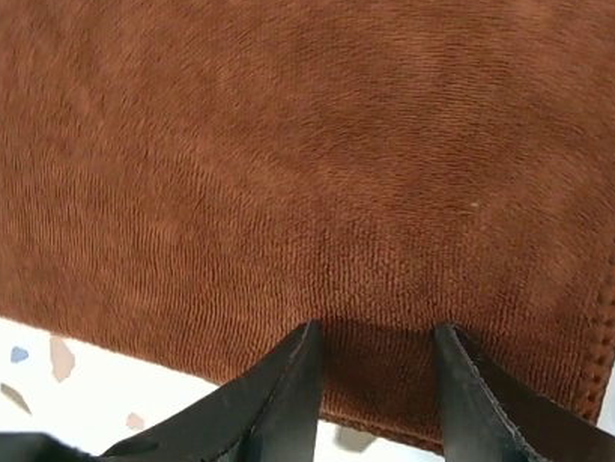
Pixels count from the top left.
What is the depth value of the point at (421, 42)? Tell me briefly.
Answer: Estimated at 122 mm.
Need depth of the point at (154, 74) from the camera. Tell me briefly.
Answer: Maybe 148 mm.
Along the viewing direction, how far away is the point at (263, 14)? Tell me briefly.
Answer: The depth is 134 mm.
What is the direct line distance between the point at (154, 74) and the point at (421, 42)? Tell me briefly.
Answer: About 65 mm.
